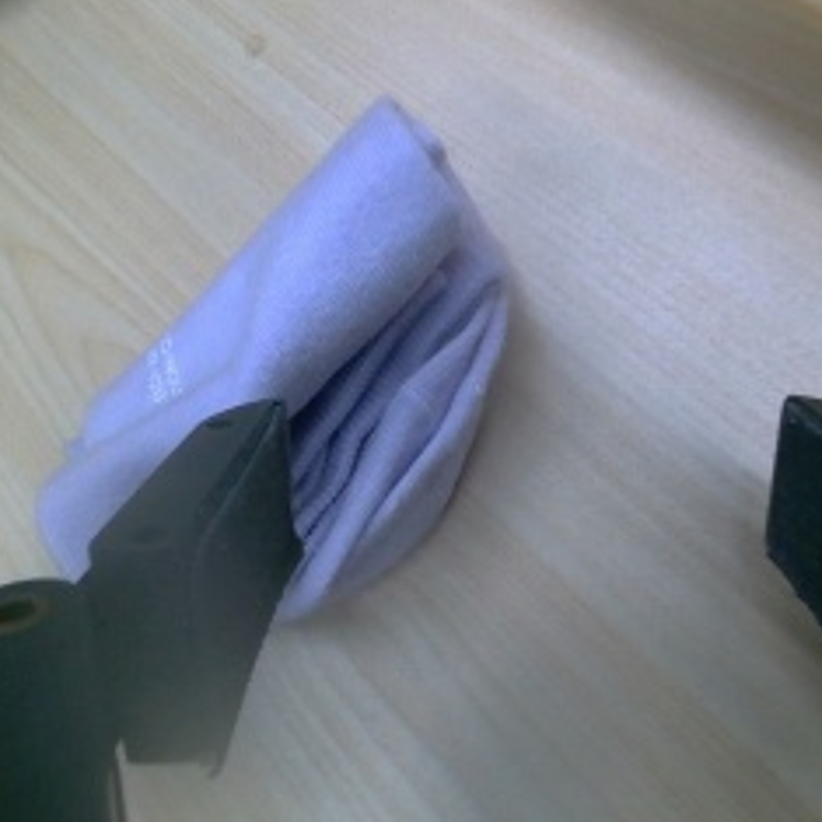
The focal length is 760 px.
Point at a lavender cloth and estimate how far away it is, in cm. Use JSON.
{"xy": [344, 323], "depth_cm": 11.4}
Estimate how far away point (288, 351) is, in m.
0.11
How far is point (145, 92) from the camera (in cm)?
19.2
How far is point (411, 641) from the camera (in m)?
0.14
